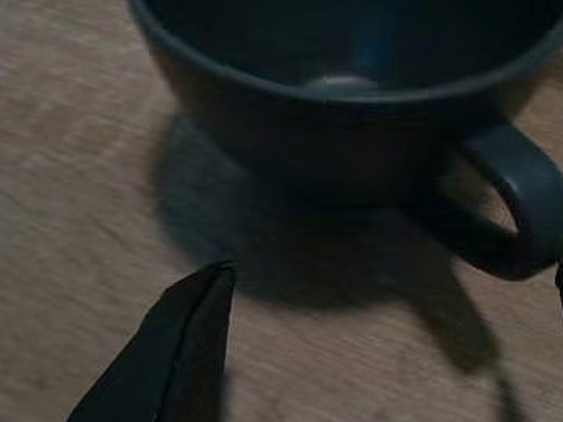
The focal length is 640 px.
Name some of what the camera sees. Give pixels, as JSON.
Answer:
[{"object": "cup", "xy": [349, 2]}]

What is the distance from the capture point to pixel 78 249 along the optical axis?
0.161m

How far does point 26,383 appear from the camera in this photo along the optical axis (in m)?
0.140

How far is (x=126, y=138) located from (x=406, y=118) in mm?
101

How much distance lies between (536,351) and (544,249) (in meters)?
0.034

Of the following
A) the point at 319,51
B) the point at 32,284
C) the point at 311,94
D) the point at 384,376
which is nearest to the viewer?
the point at 311,94

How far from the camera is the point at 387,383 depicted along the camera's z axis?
0.134 meters

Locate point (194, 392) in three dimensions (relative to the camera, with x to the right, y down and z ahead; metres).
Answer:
(-0.011, 0.023, 0.082)

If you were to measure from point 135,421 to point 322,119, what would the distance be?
0.184ft

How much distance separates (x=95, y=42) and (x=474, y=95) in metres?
0.144

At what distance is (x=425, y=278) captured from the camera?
149 millimetres

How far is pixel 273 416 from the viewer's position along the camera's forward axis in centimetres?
13.2

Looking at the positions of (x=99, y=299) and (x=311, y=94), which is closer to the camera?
(x=311, y=94)

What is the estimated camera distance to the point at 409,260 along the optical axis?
0.498ft

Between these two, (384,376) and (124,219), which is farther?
(124,219)

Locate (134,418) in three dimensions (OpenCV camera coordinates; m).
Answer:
(-0.016, 0.023, 0.072)

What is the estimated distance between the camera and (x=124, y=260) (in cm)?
15.8

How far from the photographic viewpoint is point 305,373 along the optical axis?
13.7cm
